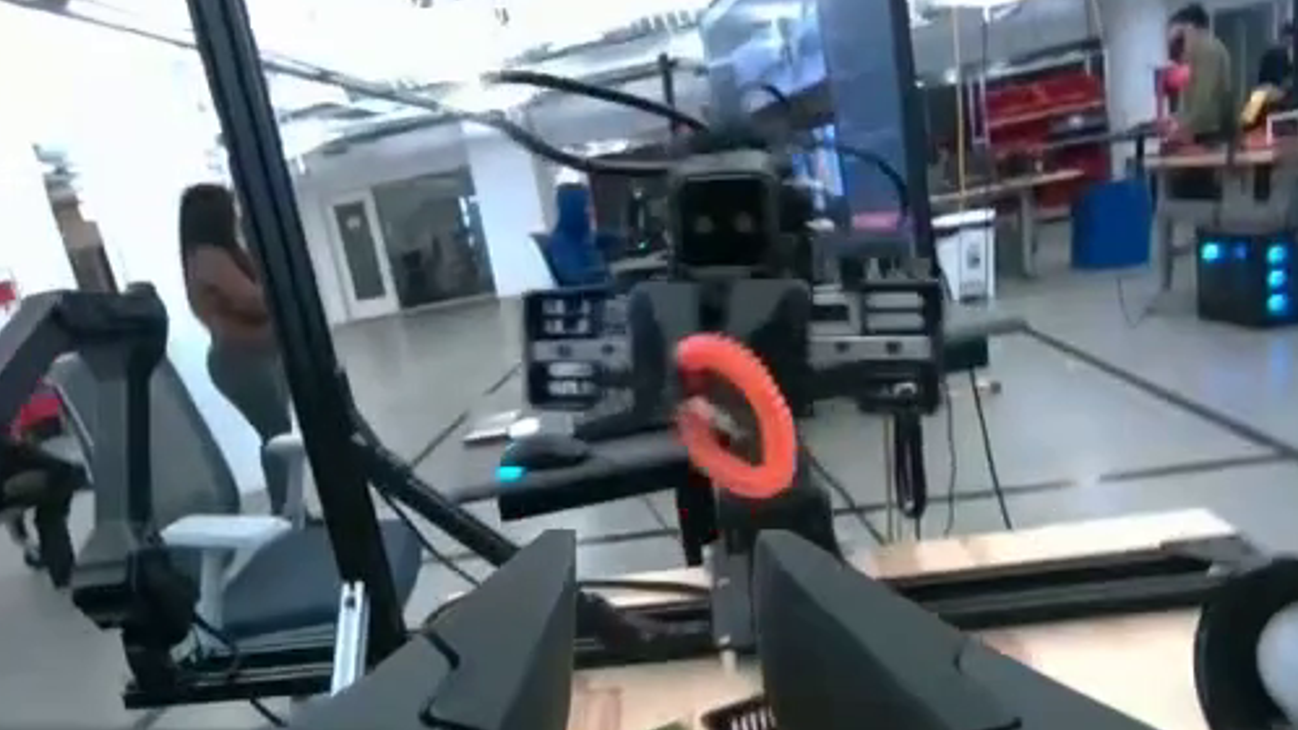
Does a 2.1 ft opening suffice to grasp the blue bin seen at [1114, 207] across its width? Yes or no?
yes
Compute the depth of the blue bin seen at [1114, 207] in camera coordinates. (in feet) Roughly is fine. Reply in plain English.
Looking through the camera, the blue bin seen at [1114, 207] is about 18 ft away.
